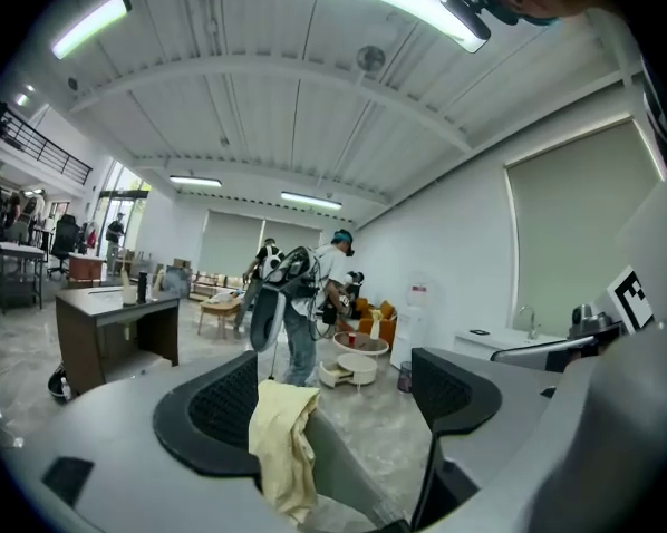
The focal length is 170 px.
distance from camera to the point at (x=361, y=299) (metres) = 3.772
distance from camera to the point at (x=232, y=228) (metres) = 3.842
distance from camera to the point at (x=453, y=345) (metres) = 1.127
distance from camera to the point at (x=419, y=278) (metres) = 2.029
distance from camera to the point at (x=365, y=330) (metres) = 2.380
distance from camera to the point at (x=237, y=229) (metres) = 3.875
